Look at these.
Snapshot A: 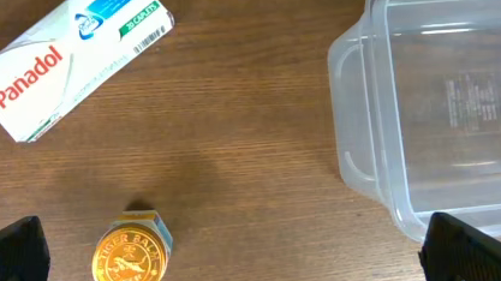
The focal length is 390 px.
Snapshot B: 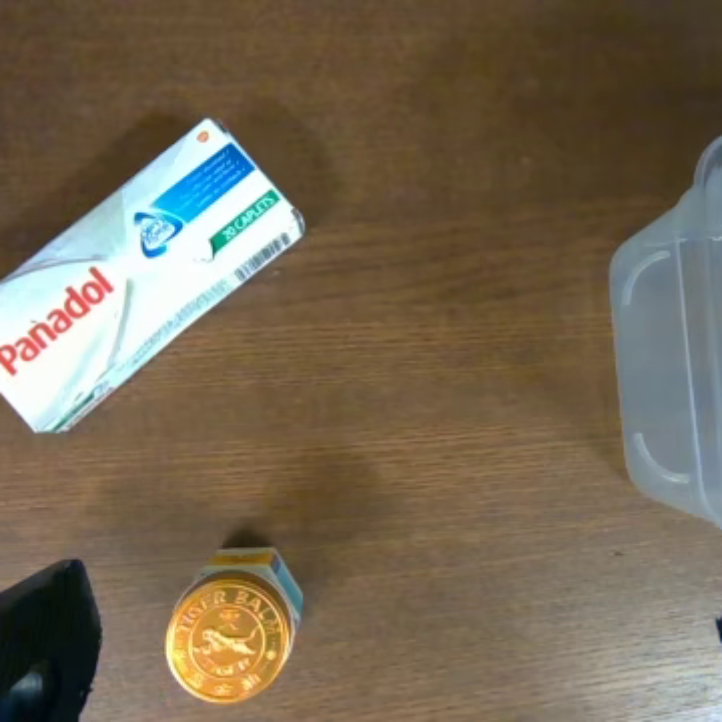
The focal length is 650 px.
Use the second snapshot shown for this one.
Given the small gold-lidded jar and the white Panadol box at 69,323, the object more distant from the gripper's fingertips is the white Panadol box.
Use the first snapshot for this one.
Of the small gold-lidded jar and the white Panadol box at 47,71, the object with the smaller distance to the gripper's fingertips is the small gold-lidded jar.
